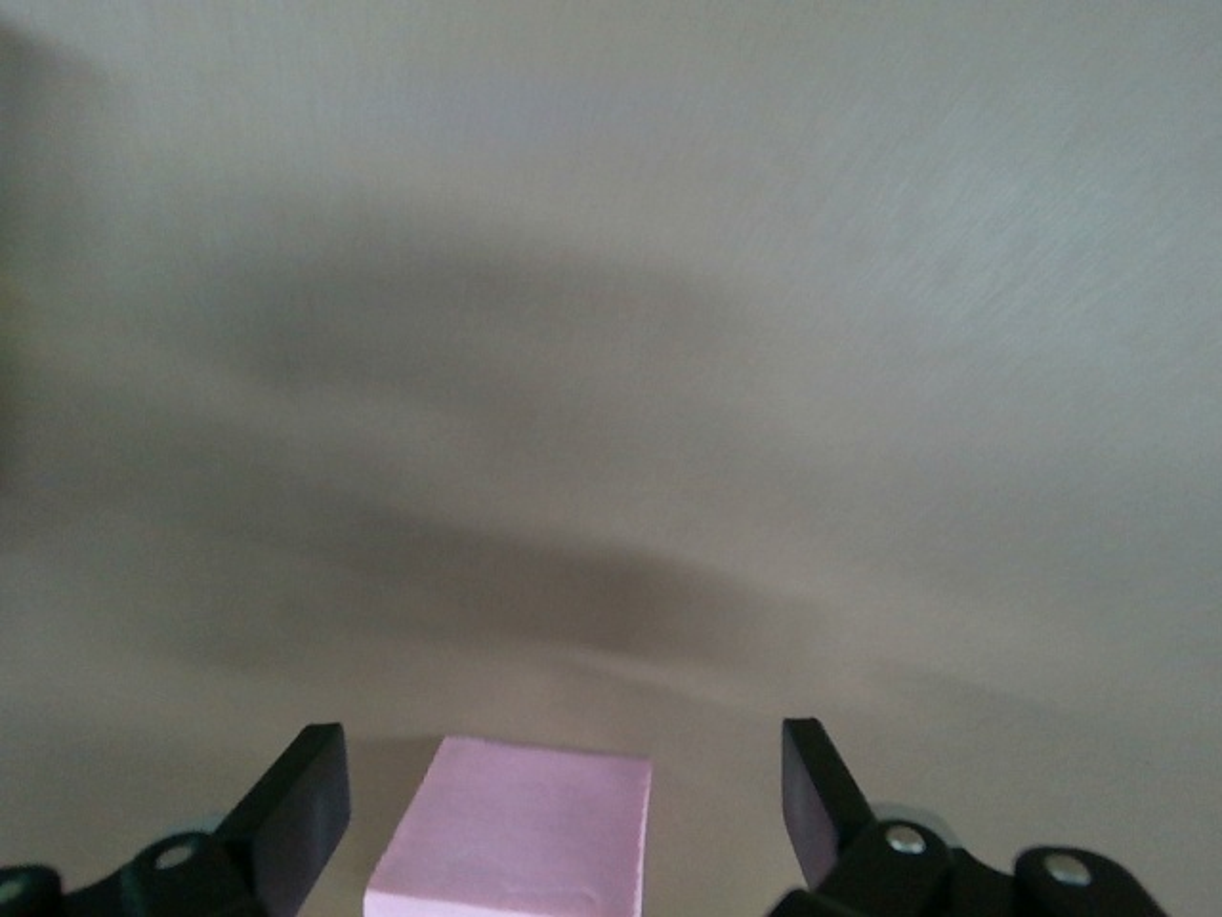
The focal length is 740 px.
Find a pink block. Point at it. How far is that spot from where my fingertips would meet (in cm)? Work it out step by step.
Where the fingertips would meet: pixel (567, 730), depth ≈ 16.4 cm
Pink block: pixel (512, 831), depth ≈ 19.4 cm
Forward = object depth - fingertip depth = 19.4 - 16.4 = 3.0 cm
Right of the fingertips ≈ -1.6 cm
Down from the fingertips ≈ 3.8 cm
Straight-line distance = √(forward² + right² + down²) = √(3.0² + (-1.6)² + 3.8²) = 5.1 cm
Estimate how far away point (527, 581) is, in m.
0.21
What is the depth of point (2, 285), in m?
0.20
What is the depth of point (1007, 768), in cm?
20.6
